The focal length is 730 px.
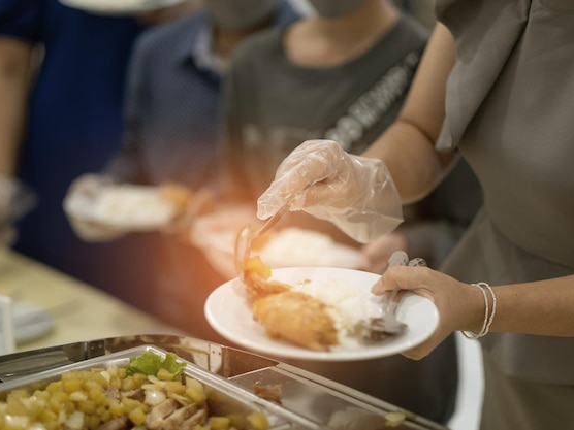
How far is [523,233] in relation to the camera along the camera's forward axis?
1323 millimetres

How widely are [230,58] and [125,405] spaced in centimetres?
161

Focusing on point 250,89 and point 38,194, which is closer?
point 250,89

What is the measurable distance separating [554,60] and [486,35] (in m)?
0.14

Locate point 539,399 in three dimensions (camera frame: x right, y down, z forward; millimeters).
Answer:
(487, 356, 1393)

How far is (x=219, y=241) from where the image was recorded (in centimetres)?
204

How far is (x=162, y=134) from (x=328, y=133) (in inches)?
40.1

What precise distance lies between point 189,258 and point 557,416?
169cm

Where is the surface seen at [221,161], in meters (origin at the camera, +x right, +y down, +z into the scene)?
(-0.22, -0.18, 2.48)

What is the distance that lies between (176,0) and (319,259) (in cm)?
138

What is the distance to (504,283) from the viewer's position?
1.40 metres

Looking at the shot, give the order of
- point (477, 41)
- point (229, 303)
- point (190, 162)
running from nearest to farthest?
point (229, 303), point (477, 41), point (190, 162)

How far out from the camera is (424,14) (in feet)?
10.9

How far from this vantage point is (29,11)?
3169 mm

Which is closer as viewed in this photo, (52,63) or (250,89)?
(250,89)

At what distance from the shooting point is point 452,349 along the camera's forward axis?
2.08m

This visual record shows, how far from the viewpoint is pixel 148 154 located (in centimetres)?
288

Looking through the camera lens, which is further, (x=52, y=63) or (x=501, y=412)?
(x=52, y=63)

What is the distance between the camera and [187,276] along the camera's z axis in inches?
114

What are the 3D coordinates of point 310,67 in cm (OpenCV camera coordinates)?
(7, -43, 213)

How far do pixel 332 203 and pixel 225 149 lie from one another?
1179mm

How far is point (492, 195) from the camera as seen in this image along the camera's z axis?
4.46ft

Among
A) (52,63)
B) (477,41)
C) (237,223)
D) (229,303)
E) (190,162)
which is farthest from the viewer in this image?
(52,63)
